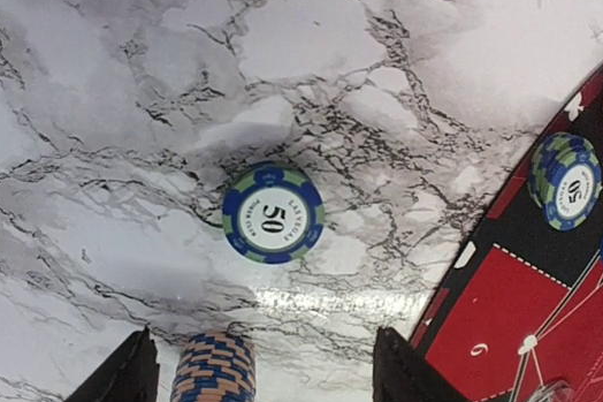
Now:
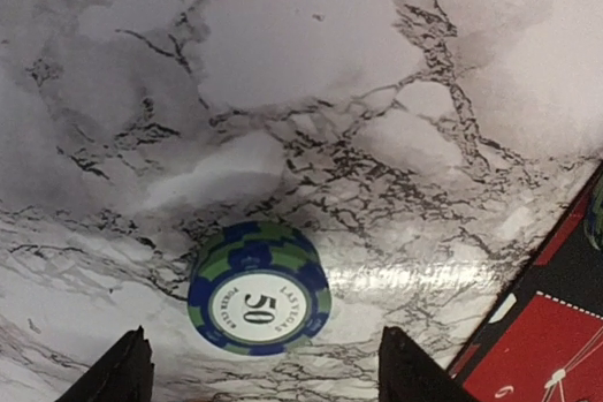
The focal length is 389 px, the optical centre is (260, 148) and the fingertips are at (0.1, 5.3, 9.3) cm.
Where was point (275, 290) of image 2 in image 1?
[285, 203]
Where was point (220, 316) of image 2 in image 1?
[245, 224]
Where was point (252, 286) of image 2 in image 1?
[269, 198]
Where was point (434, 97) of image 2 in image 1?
[394, 78]
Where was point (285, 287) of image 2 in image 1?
[293, 200]
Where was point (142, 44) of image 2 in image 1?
[204, 35]
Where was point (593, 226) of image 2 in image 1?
[534, 186]
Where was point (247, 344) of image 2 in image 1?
[263, 252]
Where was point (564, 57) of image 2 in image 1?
[495, 53]
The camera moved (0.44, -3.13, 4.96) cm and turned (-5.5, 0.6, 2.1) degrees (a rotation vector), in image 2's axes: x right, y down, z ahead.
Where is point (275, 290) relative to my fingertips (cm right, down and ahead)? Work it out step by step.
Same point in image 1: (285, 203)
Lens distortion: small
Corrected for the turn = (285, 203) rotated by (5.5, -0.6, -2.1) degrees = (282, 164)
Shift in y = 164 - 290 = -126 px
Pixels from centre = 164 - 148 = 16 px
Depth = (focal length · move down - pixels from centre · move ahead) / shift = (389 · (-3.13) - 16 · 4.96) / (-126) = (-1217.57 - 79.36) / (-126) = -1296.93 / (-126) = 10.3 cm
Right of the camera = (x - centre x) · depth / focal length = (275 - 260) · 10.3 / 389 = 0.4 cm
Down from the camera = (y - centre y) · depth / focal length = (290 - 148) · 10.3 / 389 = 3.8 cm
From the fingertips = (right, down, depth) - fingertips = (0.4, 3.8, 10.3) - (0.1, 5.3, 9.3) = (0.3, -1.5, 1.0) cm
Between the fingers? maybe
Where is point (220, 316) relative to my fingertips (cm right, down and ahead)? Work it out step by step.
Same point in image 1: (245, 224)
Lens distortion: large, but it has little effect on this depth
Corrected for the turn = (245, 224) rotated by (5.5, -0.6, -2.1) degrees = (243, 186)
Shift in y = 186 - 316 = -130 px
Pixels from centre = 186 - 148 = 38 px
Depth = (focal length · move down - pixels from centre · move ahead) / shift = (389 · (-3.13) - 38 · 4.96) / (-130) = (-1217.57 - 188.48) / (-130) = -1406.05 / (-130) = 10.8 cm
Right of the camera ≈ -1.2 cm
Down from the camera ≈ 5.0 cm
From the fingertips = (right, down, depth) - fingertips = (-1.2, 5.0, 10.8) - (0.1, 5.3, 9.3) = (-1.3, -0.3, 1.5) cm
Between the fingers? no
